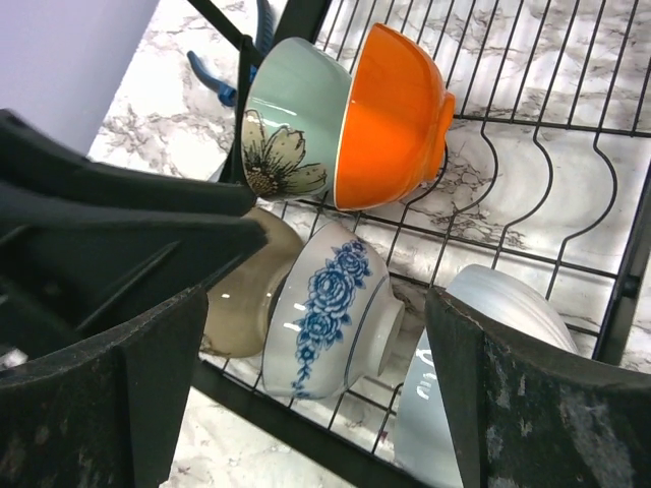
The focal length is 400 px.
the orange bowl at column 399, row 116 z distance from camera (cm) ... 21.5
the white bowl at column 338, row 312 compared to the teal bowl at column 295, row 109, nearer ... white bowl
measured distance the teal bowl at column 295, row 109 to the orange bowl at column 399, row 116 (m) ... 0.070
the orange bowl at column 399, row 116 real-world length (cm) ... 9.5
